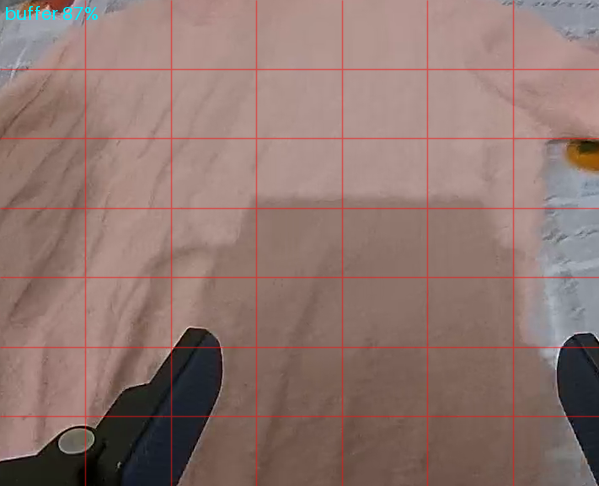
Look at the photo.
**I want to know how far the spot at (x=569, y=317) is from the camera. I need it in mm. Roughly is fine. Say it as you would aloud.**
one hundred seventy-two millimetres

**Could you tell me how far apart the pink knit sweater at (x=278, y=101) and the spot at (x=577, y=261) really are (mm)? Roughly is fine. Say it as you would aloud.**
one hundred ninety-four millimetres

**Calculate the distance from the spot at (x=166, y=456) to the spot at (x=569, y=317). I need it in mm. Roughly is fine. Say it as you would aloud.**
one hundred fifty millimetres

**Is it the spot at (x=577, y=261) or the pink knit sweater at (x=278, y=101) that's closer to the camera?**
the spot at (x=577, y=261)

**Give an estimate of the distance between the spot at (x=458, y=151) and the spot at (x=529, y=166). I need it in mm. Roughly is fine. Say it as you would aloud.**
thirty-seven millimetres

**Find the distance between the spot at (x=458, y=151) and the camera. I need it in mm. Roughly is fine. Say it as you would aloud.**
two hundred forty-seven millimetres

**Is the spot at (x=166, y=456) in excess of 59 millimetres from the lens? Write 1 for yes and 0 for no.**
1

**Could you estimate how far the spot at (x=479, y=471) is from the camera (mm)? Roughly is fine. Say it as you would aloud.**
one hundred forty-six millimetres

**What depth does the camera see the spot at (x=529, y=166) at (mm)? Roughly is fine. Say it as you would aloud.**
two hundred twenty-nine millimetres

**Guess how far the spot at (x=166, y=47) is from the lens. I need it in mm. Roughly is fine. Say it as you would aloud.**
three hundred sixty-five millimetres

